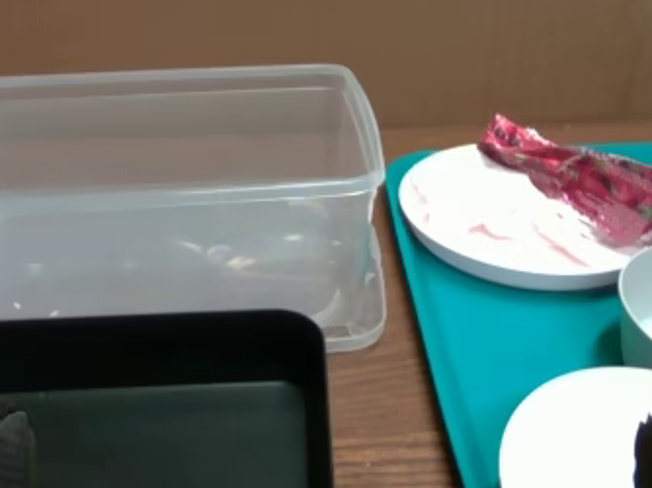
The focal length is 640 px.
> Would the small red shiny wrapper at (x=629, y=196) appear on the right or left if this photo were shown mirrored?
Options: right | left
left
> To centre the small red shiny wrapper at (x=629, y=196) in a zoomed-in view, which direction should the view window pan, left or right?
Options: right | left
right
